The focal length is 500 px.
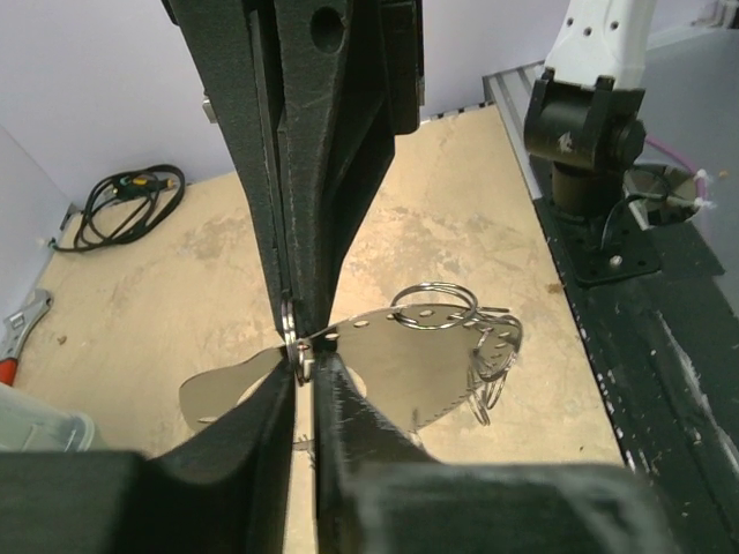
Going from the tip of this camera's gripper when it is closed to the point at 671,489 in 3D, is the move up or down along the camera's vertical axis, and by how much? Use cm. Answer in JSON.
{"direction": "down", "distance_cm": 11.9}

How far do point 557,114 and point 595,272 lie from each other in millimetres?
147

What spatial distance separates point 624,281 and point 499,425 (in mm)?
176

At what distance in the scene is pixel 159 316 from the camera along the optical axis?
0.596 m

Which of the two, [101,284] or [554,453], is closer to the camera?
[554,453]

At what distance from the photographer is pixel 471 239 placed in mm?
542

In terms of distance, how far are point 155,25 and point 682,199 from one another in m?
0.663

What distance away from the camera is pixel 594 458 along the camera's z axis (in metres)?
0.372

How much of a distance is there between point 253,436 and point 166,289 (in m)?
0.592

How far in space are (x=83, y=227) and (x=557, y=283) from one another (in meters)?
0.709

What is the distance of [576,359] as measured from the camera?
1.396 feet

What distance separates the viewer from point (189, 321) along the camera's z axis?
0.575m

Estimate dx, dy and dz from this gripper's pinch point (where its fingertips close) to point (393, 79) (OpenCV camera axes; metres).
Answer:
(0.025, -0.087, 0.008)

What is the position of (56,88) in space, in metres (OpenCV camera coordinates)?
(-0.469, -0.282, 0.707)

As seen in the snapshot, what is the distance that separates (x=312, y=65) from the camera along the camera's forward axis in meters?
0.115

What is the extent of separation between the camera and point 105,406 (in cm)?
52.5

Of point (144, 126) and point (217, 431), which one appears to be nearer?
point (217, 431)

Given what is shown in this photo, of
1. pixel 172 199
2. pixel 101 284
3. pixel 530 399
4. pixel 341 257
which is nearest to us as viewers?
pixel 341 257

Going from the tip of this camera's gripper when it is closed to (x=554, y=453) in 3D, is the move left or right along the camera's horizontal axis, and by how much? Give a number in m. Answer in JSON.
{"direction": "right", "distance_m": 0.157}

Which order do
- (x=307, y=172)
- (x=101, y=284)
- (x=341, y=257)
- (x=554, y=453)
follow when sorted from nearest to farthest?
(x=307, y=172)
(x=341, y=257)
(x=554, y=453)
(x=101, y=284)

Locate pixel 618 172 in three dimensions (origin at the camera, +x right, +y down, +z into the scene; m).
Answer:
(0.209, -0.088, 0.431)

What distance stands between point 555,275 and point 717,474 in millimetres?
203

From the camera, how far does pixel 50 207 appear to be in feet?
2.673

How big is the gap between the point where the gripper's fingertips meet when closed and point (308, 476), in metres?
0.308

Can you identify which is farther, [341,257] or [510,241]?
[510,241]

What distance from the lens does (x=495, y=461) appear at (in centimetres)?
38.9

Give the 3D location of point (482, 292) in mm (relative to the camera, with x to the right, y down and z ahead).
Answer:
(109, 15, 493)
